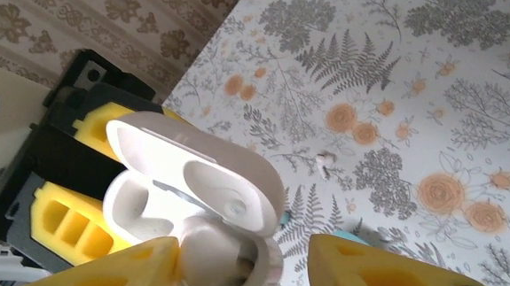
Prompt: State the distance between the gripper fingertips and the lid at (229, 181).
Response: ~2.3 centimeters

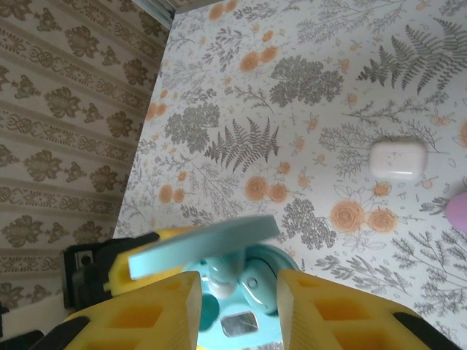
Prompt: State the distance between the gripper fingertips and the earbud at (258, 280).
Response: ~1.9 centimeters

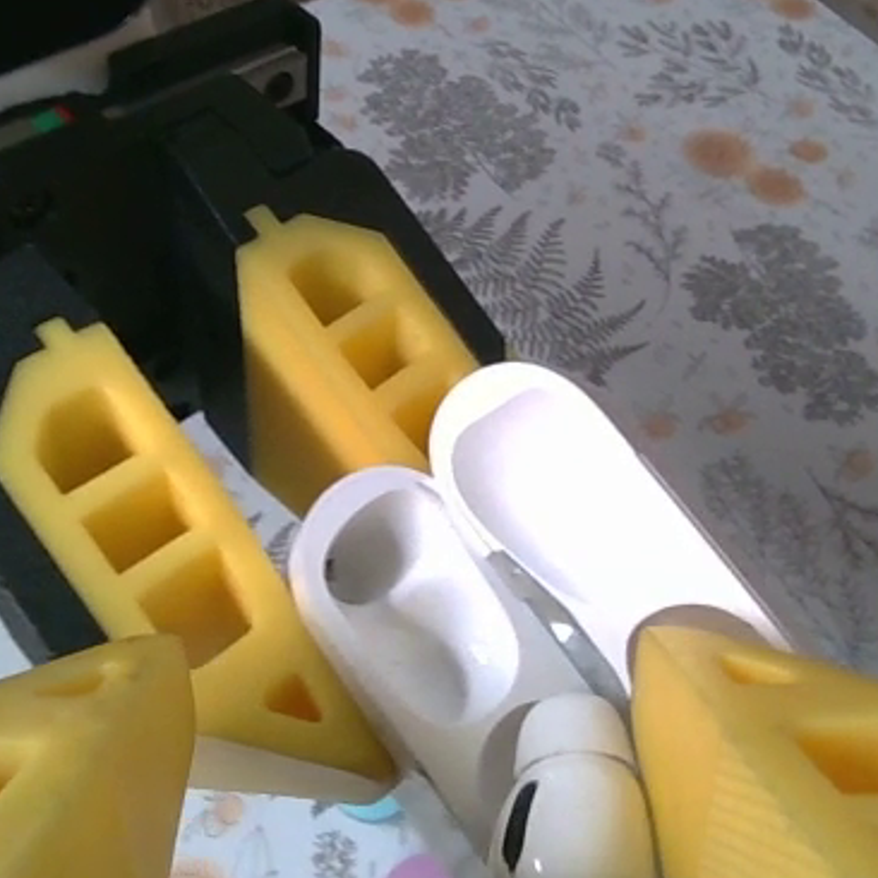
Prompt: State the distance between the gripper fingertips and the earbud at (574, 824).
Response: ~2.0 centimeters

